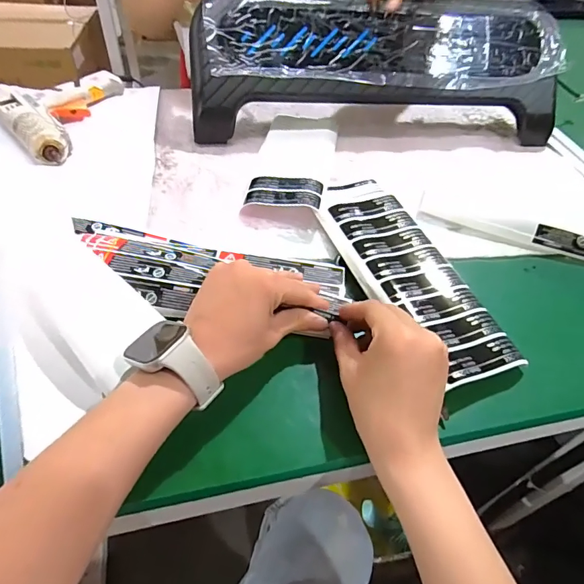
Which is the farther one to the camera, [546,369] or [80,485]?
[546,369]

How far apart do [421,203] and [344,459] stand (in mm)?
308

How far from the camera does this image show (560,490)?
654mm

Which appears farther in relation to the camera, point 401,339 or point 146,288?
point 146,288

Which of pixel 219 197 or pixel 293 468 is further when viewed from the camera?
pixel 219 197

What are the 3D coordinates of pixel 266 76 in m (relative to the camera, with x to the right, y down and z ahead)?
(-0.031, -0.261, 0.529)

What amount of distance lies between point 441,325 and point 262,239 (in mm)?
193

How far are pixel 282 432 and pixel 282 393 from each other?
0.033m

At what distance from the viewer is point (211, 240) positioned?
44.0cm

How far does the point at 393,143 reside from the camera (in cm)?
58.6

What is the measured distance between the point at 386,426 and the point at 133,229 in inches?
12.52

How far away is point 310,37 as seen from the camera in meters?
0.530

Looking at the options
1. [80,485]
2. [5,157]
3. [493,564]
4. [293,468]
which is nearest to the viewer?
[80,485]

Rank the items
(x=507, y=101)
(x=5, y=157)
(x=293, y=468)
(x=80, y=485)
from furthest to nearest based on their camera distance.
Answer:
1. (x=507, y=101)
2. (x=5, y=157)
3. (x=293, y=468)
4. (x=80, y=485)

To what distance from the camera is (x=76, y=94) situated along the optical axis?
23.51 inches

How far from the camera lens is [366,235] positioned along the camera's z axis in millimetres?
435

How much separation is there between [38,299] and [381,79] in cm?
45.5

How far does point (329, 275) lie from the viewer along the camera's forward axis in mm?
416

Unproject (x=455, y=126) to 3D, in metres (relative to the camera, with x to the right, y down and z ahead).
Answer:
(0.237, -0.240, 0.635)

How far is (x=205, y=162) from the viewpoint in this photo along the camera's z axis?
0.518 m

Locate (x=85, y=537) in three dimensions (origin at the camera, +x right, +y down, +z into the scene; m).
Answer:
(-0.112, 0.133, 0.237)

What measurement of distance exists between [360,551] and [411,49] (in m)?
0.594

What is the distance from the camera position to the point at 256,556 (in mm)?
485
